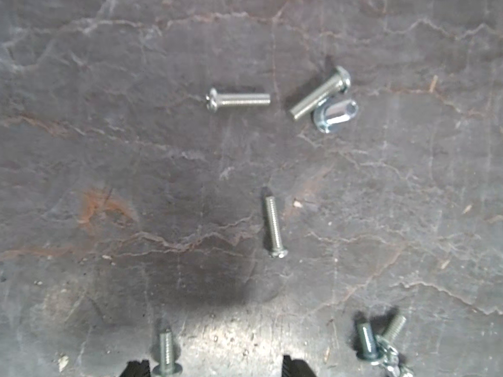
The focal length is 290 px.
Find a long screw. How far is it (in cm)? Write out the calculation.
Pixel: (277, 249)
Endpoints: (273, 196), (279, 257)
Size in pixels = √((279 - 273)² + (257 - 196)²) = 61 px
Physical size ≈ 2.2 cm
Depth = focal length · physical size / size in pixels = 290 · 2.2 / 61 = 10.5 cm
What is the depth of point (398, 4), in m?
0.105
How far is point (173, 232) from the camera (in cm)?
10.7
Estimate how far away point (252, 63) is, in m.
0.101
